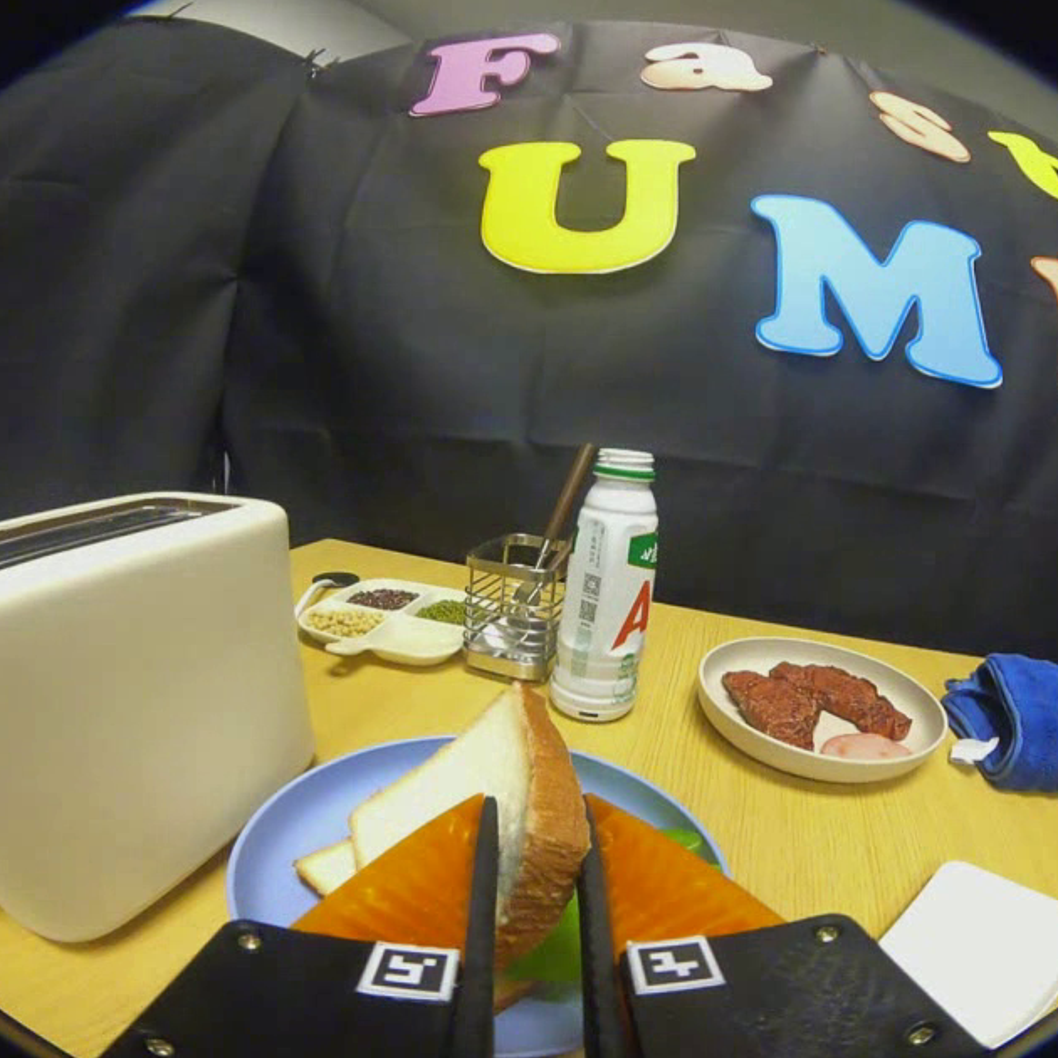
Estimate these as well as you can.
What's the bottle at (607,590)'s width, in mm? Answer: 56 millimetres.
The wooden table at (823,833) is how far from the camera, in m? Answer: 0.244 metres.
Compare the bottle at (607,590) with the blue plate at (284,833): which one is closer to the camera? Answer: The blue plate.
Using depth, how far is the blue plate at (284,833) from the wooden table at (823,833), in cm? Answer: 28.5 centimetres.
